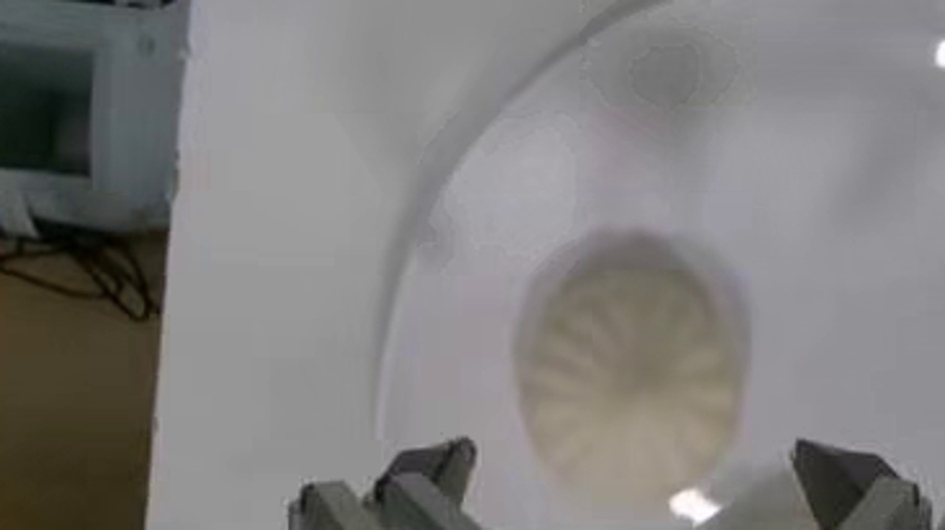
To fit around the bun, the fingers should spread eight centimetres.
The distance from the camera to the bun comes out to twenty-seven centimetres.
